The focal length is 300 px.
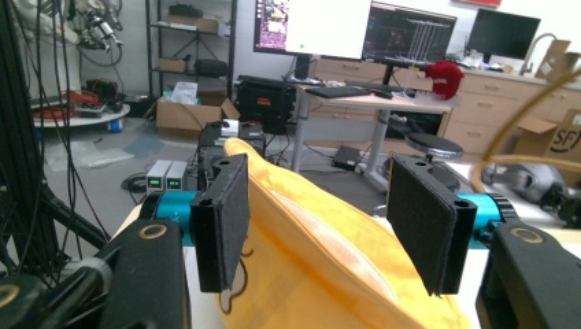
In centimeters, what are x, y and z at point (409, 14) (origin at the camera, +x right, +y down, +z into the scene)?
(65.2, -82.6, 162.8)

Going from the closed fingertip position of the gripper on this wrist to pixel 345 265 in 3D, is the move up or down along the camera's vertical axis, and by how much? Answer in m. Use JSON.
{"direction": "down", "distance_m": 0.044}

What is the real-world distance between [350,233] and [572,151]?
307.3cm

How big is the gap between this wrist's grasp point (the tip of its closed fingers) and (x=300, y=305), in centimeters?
9.3

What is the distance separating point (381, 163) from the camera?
2.255 meters

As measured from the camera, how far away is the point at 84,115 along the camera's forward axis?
2207 mm

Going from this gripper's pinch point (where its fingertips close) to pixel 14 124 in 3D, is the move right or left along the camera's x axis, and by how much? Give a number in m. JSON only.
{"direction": "left", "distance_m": 0.788}

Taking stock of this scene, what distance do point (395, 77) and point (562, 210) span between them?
135.0cm

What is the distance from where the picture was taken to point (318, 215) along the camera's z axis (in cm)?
31.2

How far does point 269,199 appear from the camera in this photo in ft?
0.546

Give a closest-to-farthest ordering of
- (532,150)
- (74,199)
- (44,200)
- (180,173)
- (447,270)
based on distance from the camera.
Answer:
(447,270) < (74,199) < (44,200) < (180,173) < (532,150)

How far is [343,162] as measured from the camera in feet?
7.757

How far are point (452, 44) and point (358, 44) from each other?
6.116ft

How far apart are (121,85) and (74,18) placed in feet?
2.327

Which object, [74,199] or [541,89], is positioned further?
[541,89]

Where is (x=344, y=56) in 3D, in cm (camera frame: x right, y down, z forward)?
(30.0, -59.8, 165.3)

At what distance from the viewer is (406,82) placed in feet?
6.608

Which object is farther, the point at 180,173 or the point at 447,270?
the point at 180,173

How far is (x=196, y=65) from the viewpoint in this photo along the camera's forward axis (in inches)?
105.24

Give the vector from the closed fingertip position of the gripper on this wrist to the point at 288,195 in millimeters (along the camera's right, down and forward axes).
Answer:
(-12, 25, 202)

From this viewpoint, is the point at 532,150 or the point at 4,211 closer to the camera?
the point at 4,211

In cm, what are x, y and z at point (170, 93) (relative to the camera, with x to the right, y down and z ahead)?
(-99.2, -58.1, 244.8)

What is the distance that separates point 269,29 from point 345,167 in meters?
1.230

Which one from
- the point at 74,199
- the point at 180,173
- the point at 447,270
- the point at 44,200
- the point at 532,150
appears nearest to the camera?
the point at 447,270

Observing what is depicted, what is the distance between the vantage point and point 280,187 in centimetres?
31.5

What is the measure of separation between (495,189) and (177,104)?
249.0 cm

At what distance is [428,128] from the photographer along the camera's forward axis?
9.108 ft
